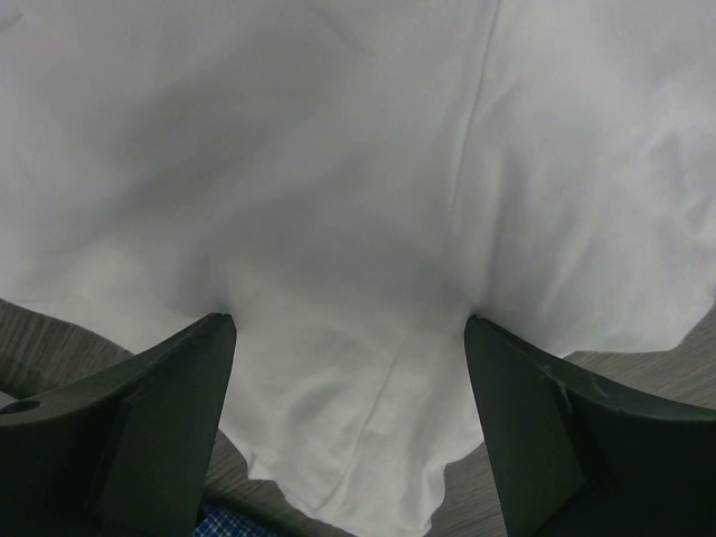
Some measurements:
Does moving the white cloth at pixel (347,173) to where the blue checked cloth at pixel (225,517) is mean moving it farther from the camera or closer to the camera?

farther

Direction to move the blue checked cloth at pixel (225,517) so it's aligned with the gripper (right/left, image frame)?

right

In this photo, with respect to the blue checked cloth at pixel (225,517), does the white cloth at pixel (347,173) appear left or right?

right

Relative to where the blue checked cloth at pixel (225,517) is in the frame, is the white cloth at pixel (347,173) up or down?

up

